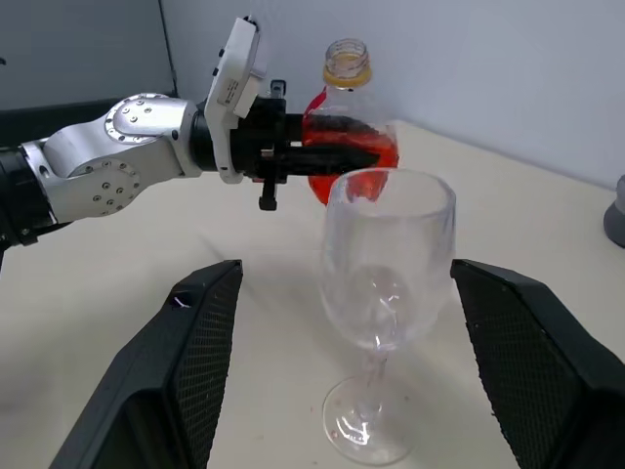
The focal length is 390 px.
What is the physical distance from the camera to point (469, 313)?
9.6 centimetres

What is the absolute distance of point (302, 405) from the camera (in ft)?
0.907

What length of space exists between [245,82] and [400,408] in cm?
24.6

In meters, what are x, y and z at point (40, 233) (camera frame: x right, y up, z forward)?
(-0.198, 0.003, 0.279)

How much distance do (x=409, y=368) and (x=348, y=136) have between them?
0.609 ft

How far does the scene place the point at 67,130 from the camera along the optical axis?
27.6cm

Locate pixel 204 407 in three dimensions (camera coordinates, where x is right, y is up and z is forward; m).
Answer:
(-0.019, -0.032, 0.071)

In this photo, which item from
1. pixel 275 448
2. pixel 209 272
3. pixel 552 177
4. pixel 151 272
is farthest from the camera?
pixel 552 177

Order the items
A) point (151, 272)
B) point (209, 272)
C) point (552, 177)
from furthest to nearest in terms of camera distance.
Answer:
point (552, 177) → point (151, 272) → point (209, 272)

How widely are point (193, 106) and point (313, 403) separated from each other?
24.2cm

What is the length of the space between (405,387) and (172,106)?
27.7 centimetres

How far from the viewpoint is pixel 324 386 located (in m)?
0.289

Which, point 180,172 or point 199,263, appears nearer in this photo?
point 180,172

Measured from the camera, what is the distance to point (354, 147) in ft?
0.916

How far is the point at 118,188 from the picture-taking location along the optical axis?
292 millimetres

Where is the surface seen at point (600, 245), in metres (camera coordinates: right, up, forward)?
(0.340, -0.011, 0.441)

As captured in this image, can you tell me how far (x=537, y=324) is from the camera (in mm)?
68

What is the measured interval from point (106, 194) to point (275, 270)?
0.187m

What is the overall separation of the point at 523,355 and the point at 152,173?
0.938 feet

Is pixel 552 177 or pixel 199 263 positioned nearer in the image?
pixel 199 263

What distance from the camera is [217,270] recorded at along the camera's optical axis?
9.2 cm

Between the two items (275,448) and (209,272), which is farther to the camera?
(275,448)

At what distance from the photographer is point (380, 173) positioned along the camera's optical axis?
190 millimetres
